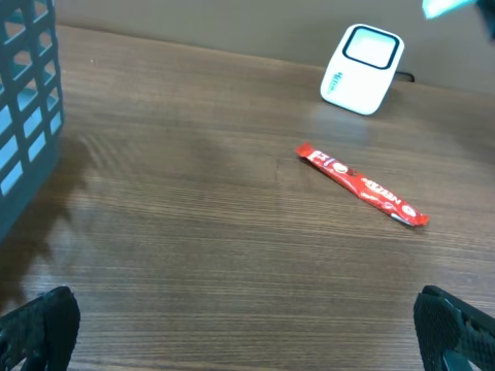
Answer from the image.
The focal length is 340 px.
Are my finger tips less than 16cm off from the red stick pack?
no
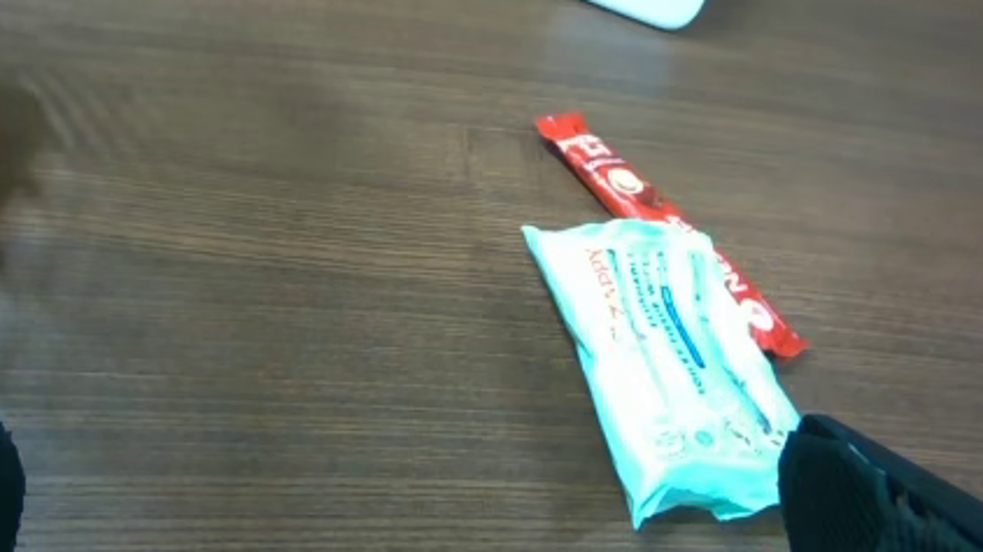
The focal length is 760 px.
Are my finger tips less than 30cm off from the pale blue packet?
yes
